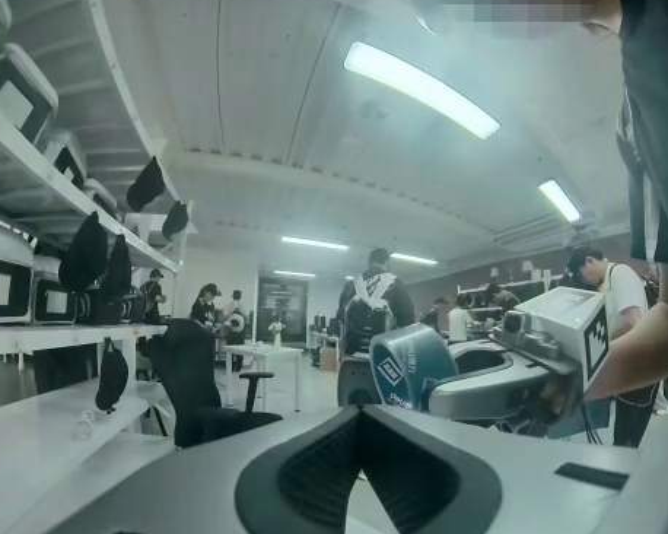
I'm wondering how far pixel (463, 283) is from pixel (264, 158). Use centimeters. About 431.5 cm.
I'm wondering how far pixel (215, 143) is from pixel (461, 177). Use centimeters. About 273.1 cm.
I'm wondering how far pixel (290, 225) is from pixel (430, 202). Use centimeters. About 231.5 cm.
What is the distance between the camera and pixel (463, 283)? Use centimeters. About 427.8 cm.
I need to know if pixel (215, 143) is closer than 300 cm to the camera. Yes.
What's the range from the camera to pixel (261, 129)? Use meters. About 1.924 m.
